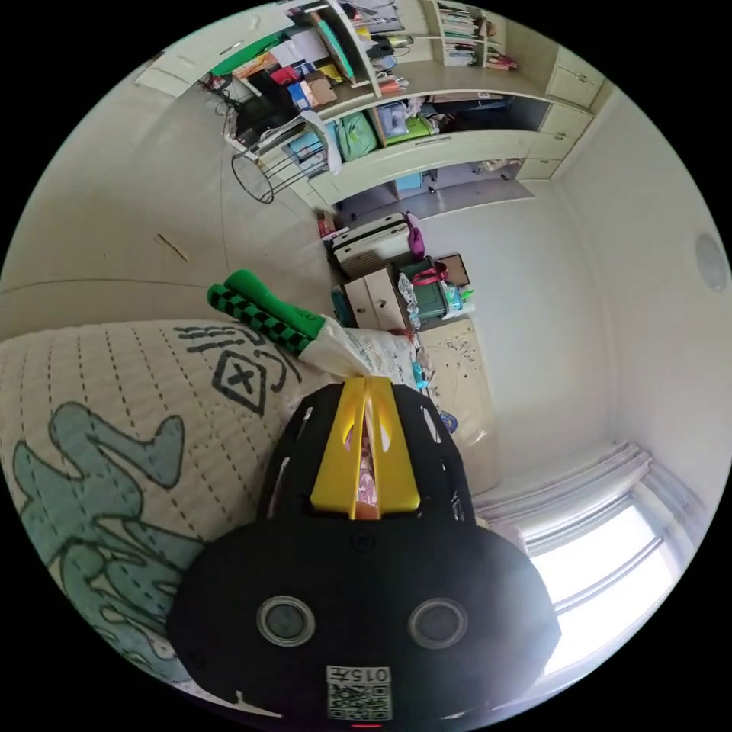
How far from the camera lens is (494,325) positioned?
2.603m

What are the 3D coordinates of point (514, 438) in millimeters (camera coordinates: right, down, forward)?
(2269, 1002, 2808)

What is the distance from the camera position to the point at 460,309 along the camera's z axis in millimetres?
2582

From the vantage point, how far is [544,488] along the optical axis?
2.251m

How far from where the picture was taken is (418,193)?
2464 millimetres

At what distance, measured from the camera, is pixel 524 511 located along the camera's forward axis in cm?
209.8

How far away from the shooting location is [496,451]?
2.948m

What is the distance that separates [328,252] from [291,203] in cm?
77.2

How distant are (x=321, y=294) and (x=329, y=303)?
133mm

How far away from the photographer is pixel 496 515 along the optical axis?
2.300m

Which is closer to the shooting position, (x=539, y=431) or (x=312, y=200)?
(x=312, y=200)

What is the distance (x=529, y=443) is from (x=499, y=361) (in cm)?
147.8

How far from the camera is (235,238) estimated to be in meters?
1.094

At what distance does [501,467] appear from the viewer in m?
2.930

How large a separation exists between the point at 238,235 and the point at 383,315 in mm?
1538

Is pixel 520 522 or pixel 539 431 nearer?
pixel 520 522

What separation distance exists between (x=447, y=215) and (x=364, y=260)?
1385 mm

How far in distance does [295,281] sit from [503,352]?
107.76 inches

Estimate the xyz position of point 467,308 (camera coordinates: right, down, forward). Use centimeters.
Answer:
(132.4, -88.2, 264.3)

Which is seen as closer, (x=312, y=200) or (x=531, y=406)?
(x=312, y=200)

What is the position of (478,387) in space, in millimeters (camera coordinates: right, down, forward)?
(1573, 200, 2844)
